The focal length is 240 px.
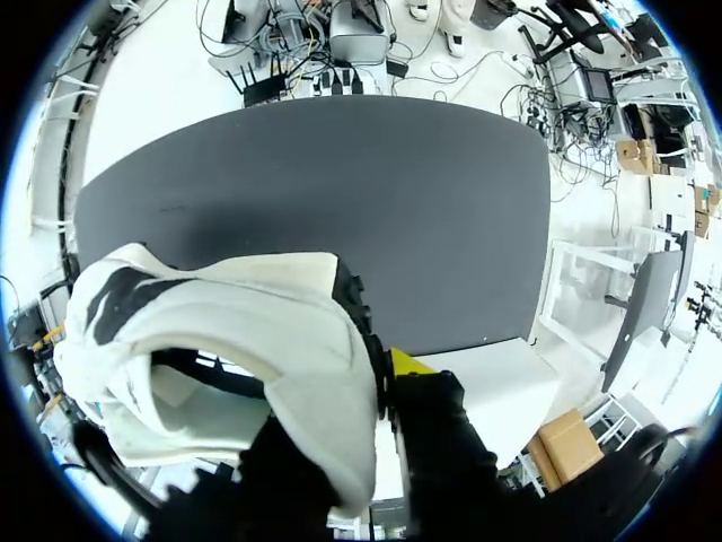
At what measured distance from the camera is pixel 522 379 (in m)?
0.267

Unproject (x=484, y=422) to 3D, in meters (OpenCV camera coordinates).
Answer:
(0.157, 0.211, 0.237)

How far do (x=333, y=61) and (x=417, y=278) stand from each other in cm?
100.0

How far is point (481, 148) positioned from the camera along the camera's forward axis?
296 millimetres

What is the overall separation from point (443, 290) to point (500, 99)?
127.9cm

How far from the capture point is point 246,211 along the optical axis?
11.86 inches

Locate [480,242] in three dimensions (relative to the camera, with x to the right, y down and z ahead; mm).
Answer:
(171, -35, 330)

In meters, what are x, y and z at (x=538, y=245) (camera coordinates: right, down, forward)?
(0.302, -0.034, 0.337)

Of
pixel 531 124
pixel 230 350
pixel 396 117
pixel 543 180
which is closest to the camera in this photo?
pixel 230 350

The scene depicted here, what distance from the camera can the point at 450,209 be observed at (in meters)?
0.317

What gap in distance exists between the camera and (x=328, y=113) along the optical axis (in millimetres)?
275

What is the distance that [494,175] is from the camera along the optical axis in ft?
1.005

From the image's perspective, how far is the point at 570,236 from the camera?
1138mm

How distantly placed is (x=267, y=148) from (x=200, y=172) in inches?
4.78

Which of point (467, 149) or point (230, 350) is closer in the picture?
point (230, 350)

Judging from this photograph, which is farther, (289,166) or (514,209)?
(514,209)

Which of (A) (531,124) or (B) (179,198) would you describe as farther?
(A) (531,124)

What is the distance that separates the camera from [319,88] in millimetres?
770

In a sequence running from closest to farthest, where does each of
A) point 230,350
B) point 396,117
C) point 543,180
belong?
point 230,350
point 396,117
point 543,180

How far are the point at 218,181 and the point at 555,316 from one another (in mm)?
1809

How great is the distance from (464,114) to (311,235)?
0.949 ft

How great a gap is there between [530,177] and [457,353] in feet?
1.062

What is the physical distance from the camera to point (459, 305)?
35.4 cm
